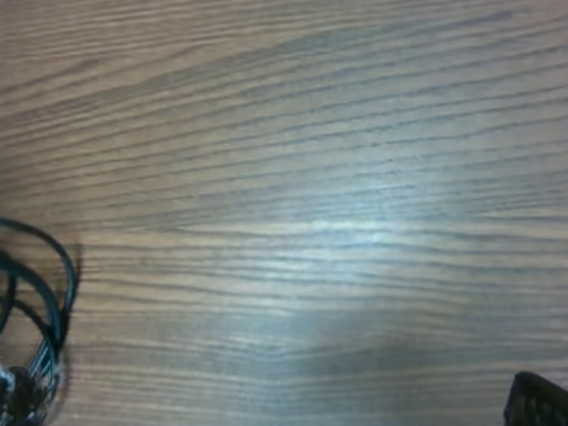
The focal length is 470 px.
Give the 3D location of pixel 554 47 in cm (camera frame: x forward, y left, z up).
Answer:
(26.9, -15.4, 9.5)

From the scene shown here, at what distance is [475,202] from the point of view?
266 mm

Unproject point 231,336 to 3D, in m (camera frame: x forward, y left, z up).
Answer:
(0.280, 0.032, -0.074)

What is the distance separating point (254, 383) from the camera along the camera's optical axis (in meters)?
0.274

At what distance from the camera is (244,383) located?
0.904 ft

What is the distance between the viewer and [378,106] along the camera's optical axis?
0.283 metres

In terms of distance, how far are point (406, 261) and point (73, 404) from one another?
0.225 meters

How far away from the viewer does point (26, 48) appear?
33.4 cm

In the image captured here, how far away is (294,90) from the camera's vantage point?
0.293 metres

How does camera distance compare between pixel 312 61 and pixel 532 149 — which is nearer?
pixel 532 149

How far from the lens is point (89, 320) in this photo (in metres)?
0.298

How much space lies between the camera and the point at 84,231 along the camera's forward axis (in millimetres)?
307

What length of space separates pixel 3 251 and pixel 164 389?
147mm

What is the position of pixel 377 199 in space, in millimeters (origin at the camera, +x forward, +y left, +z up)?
(275, -55, 8)

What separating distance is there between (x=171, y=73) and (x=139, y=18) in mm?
48

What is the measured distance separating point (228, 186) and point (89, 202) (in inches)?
3.77

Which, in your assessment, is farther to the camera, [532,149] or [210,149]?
[210,149]

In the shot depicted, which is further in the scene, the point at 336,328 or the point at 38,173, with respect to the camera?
the point at 38,173

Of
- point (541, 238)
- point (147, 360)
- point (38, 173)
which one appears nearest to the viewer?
point (541, 238)

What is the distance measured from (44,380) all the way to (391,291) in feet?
0.744

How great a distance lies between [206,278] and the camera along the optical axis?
11.33 inches

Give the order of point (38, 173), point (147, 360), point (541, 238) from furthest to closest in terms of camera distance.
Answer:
point (38, 173)
point (147, 360)
point (541, 238)

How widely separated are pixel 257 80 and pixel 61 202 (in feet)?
0.503
